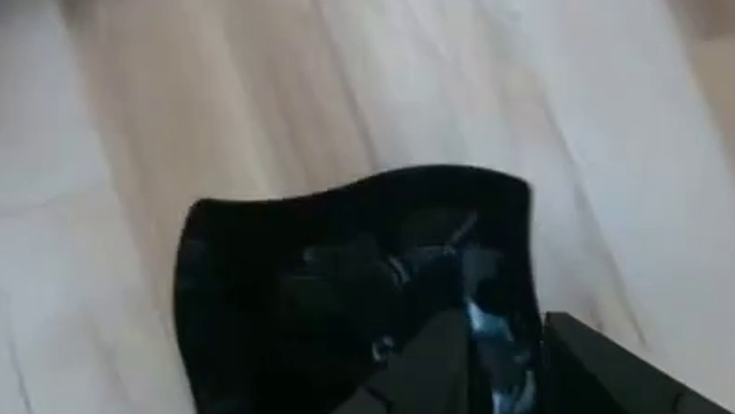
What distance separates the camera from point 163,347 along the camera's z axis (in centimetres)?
18.4

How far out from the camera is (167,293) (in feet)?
0.609

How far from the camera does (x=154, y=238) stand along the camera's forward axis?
7.41 inches

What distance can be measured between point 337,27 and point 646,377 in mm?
144

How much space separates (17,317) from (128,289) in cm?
3.4

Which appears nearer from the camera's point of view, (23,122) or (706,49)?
(706,49)

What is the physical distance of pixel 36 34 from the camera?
0.202m

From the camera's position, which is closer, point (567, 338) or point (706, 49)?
point (567, 338)

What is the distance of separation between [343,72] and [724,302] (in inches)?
5.13

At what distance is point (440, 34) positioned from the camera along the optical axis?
0.184 m

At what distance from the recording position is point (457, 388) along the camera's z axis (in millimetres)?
78

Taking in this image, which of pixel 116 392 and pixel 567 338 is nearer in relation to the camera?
pixel 567 338

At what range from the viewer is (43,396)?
0.614 feet

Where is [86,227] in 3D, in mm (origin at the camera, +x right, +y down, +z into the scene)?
(-82, 6, 192)

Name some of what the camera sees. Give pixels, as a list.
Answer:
- squarish black plate [333,304]

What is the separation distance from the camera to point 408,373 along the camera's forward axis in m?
0.079

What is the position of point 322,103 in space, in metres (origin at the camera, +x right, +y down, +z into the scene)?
(-0.013, -0.031, 0.186)

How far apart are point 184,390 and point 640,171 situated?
0.481 feet
